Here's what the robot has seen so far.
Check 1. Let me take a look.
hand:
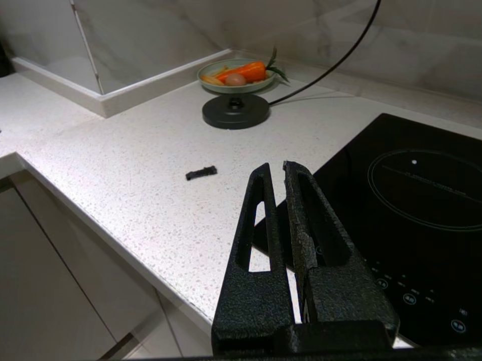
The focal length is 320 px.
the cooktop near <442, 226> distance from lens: 40 cm.
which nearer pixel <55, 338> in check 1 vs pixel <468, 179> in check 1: Pixel <468, 179> in check 1.
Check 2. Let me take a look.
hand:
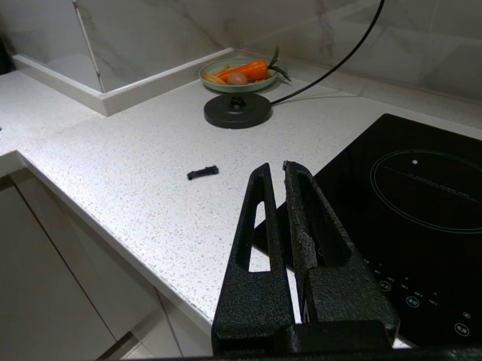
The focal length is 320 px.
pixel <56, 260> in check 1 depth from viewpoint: 79 cm.
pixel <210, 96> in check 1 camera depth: 76 cm.
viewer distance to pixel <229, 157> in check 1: 56 cm.
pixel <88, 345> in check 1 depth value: 98 cm.
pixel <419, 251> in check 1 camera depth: 37 cm.
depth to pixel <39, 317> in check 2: 82 cm.
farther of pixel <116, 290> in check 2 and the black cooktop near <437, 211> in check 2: Pixel <116, 290> in check 2.
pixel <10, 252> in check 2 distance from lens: 70 cm.
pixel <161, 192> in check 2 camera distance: 50 cm.
